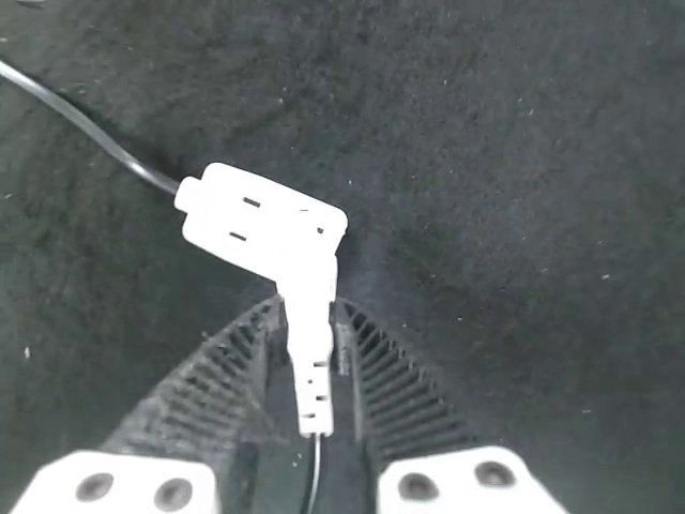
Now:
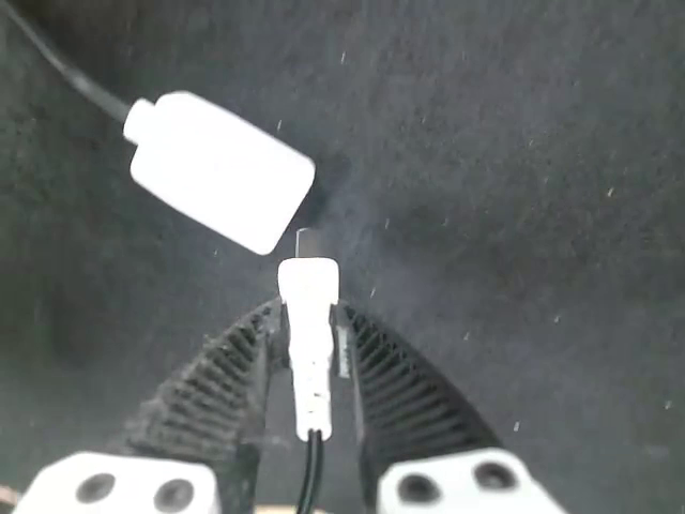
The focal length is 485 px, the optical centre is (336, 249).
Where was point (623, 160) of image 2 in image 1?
[610, 251]
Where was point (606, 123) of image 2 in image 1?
[586, 221]
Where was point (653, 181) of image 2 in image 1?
[643, 267]
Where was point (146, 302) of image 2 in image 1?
hidden
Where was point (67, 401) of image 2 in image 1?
out of view
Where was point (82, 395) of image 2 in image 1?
out of view
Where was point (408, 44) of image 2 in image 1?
[404, 175]
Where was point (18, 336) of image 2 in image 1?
hidden
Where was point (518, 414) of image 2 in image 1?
out of view
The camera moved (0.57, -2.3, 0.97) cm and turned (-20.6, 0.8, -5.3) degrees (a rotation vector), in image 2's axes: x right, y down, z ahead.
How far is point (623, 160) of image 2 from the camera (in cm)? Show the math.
Match in image 1: (610, 251)
Lens distortion: small
Without the rotation = (610, 251) rotated by (20.6, -0.8, 5.3) degrees = (623, 97)
Parallax in y = 97 − 160 = -63 px
Pixels from centre = 97 − 249 = -152 px
Depth = (focal length × move down − pixels from centre × move ahead) / parallax = (485 × (-2.3) − (-152) × 0.97) / (-63) = (-1115.5 − (-147.44)) / (-63) = -968.06 / (-63) = 15.4 cm
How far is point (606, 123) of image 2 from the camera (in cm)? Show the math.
Match in image 1: (586, 221)
Lens distortion: small
Without the rotation = (586, 221) rotated by (20.6, -0.8, 5.3) degrees = (608, 61)
Parallax in y = 61 − 123 = -62 px
Pixels from centre = 61 − 249 = -188 px
Depth = (focal length × move down − pixels from centre × move ahead) / parallax = (485 × (-2.3) − (-188) × 0.97) / (-62) = (-1115.5 − (-182.36)) / (-62) = -933.14 / (-62) = 15.1 cm
